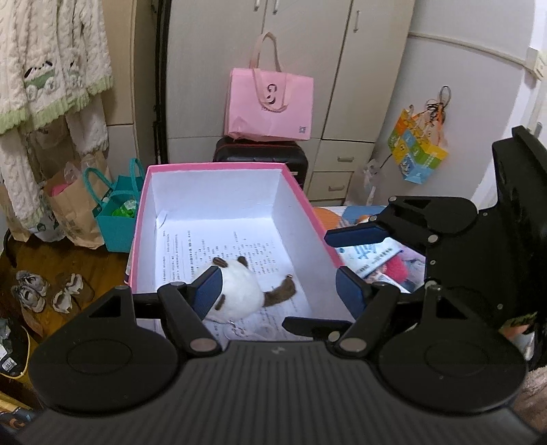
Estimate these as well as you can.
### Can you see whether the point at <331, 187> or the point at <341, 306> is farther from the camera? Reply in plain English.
When the point at <331, 187> and the point at <341, 306> are compared by camera distance, the farther is the point at <331, 187>.

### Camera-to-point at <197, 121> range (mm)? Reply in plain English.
The point at <197, 121> appears at a camera distance of 950mm.

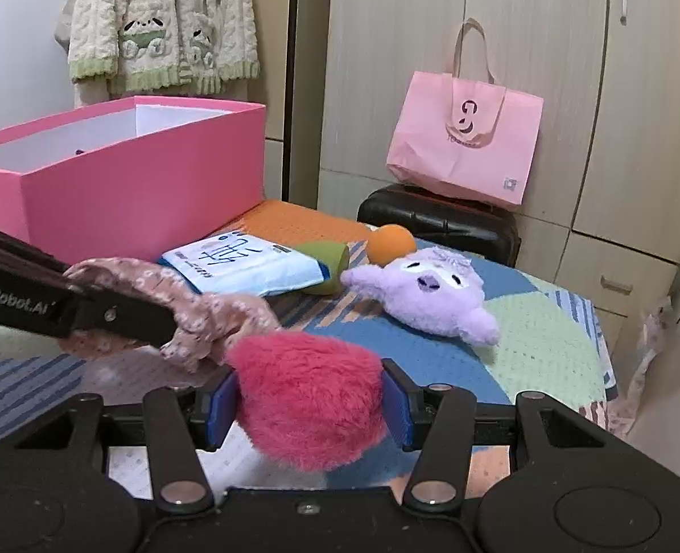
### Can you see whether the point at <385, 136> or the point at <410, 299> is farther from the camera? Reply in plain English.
When the point at <385, 136> and the point at <410, 299> are compared by camera distance, the farther is the point at <385, 136>.

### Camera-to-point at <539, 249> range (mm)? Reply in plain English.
The point at <539, 249> appears at a camera distance of 1007mm.

